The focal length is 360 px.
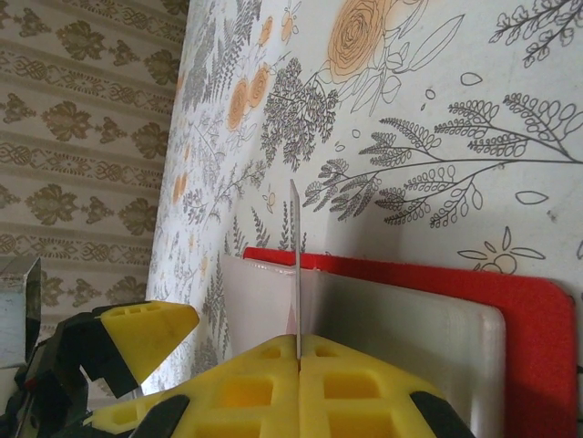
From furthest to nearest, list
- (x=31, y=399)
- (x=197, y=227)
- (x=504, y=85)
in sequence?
(x=197, y=227), (x=31, y=399), (x=504, y=85)

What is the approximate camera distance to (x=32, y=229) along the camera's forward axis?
0.567 metres

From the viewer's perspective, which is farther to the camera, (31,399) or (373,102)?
(31,399)

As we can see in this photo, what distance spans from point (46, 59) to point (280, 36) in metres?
0.559

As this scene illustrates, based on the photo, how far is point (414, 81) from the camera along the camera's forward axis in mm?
112

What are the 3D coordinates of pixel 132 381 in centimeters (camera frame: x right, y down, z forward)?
(-11.3, 11.4, 24.6)

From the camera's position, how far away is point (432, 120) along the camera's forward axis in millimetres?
103

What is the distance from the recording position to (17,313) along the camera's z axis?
0.147 meters

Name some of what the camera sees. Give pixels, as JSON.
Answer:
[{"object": "thin card", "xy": [296, 265]}]

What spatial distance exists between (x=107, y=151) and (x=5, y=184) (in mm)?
157

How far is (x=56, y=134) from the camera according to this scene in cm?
58.4

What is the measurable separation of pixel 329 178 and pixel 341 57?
0.053 meters

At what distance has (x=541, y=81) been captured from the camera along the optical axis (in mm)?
77

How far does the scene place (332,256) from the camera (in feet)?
0.435

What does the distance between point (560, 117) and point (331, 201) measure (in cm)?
8.3

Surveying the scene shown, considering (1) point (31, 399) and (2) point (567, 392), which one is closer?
(2) point (567, 392)

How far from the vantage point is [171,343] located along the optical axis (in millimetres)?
256

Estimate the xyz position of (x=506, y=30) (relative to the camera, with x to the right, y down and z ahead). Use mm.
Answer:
(52, -46, 86)
